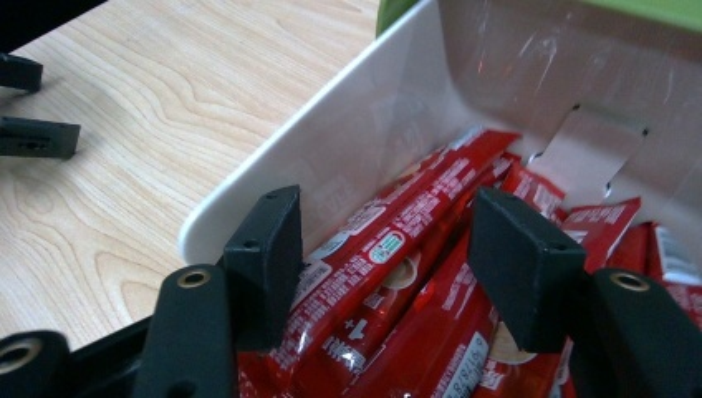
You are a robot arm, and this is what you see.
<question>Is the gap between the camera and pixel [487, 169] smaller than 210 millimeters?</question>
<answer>Yes.</answer>
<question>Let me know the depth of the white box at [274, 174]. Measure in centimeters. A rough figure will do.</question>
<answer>It's about 9 centimeters away.</answer>
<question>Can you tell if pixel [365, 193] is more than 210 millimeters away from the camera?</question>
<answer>No.</answer>
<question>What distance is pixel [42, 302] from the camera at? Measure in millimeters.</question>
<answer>Approximately 190 millimeters.</answer>
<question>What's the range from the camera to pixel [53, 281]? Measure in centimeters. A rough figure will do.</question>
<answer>Around 20 centimeters.</answer>
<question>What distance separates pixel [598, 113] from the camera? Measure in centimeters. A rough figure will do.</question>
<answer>13 centimeters, roughly.</answer>
